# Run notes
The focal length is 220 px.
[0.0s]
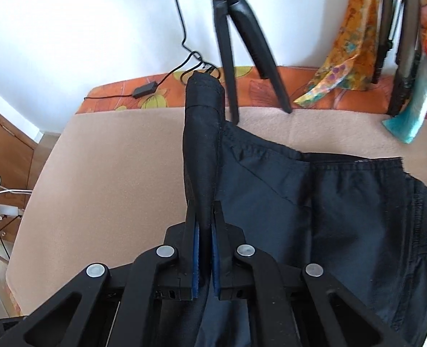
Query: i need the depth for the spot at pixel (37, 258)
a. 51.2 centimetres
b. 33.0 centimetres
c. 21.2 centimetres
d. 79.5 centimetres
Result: b.
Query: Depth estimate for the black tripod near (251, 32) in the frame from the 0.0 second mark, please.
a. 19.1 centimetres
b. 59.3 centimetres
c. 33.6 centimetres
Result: a.
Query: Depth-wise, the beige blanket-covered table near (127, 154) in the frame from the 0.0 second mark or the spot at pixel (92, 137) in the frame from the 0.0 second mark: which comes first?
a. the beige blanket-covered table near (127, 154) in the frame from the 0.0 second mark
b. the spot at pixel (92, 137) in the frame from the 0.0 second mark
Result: a.
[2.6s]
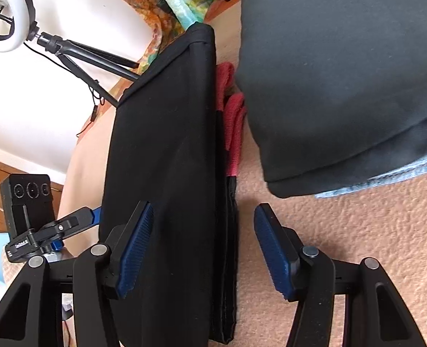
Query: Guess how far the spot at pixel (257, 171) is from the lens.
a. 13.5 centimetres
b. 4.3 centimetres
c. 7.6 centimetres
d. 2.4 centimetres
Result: a.
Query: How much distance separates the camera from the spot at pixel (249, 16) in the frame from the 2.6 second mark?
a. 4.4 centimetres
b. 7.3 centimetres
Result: b.
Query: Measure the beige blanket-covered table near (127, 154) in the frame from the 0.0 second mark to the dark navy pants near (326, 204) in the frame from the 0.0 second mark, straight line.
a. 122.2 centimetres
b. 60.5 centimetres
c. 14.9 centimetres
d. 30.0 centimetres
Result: d.
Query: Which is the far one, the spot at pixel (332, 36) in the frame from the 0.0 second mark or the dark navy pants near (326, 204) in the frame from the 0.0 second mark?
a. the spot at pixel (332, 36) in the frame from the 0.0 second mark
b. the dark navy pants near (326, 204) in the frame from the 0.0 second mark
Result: a.
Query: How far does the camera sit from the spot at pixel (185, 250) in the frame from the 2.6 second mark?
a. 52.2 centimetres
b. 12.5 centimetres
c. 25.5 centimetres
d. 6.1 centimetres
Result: b.
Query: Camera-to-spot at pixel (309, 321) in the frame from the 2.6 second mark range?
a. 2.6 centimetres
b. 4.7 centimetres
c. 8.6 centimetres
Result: b.
